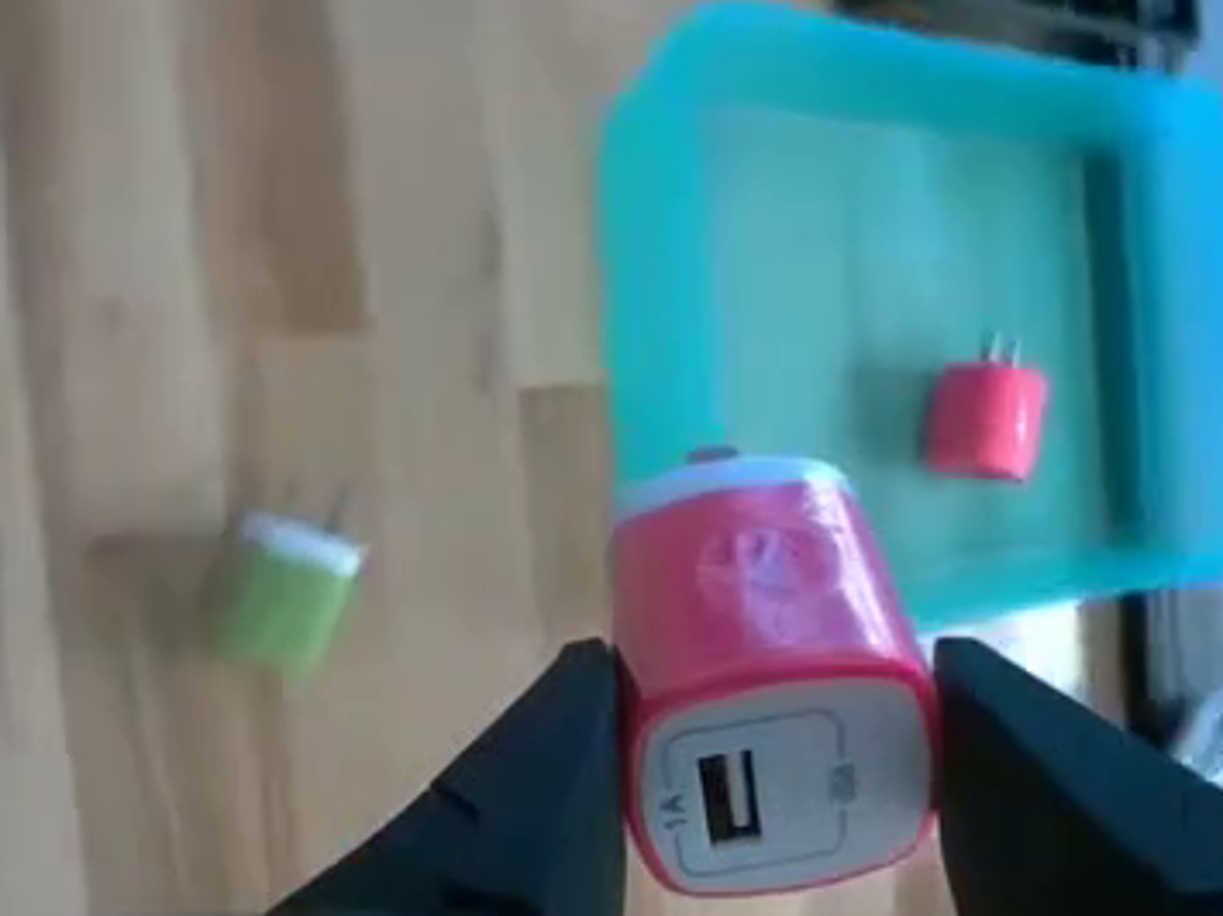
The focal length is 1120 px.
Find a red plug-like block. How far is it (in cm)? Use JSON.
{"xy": [763, 662], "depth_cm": 9.3}
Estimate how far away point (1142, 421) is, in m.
0.471
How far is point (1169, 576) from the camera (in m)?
0.420
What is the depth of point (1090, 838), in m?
0.071
